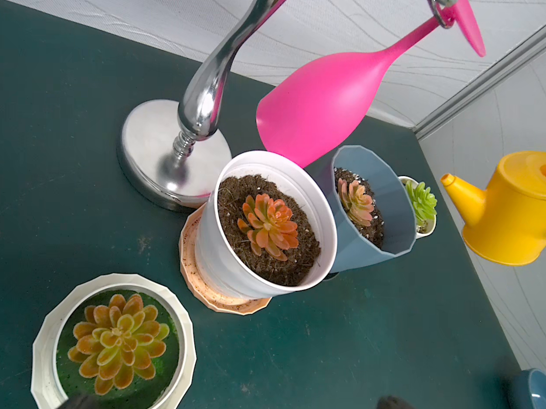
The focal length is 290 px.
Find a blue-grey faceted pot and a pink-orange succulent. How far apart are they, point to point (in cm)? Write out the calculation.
Blue-grey faceted pot: at (359, 253), depth ≈ 31.8 cm
Pink-orange succulent: at (272, 229), depth ≈ 26.9 cm
Offset across the image ≈ 10.2 cm
Depth offset = 31.8 − 26.9 = 4.9 cm
Straight-line distance = √(offset across the image² + depth offset²) = √(10.2² + 4.9²) = 11.3 cm
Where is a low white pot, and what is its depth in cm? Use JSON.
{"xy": [231, 278], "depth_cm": 25.8}
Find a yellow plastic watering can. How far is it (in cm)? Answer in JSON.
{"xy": [516, 215], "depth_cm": 37.0}
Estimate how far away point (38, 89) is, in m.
0.333
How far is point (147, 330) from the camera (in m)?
0.211
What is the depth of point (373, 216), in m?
0.372
